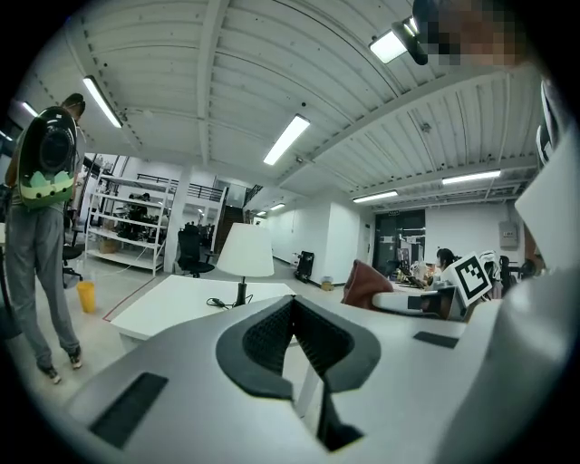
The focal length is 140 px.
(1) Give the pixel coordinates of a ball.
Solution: There isn't a ball in this view.
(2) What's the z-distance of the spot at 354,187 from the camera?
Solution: It's 3.54 meters away.
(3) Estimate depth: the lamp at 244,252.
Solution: About 0.44 meters from the camera.
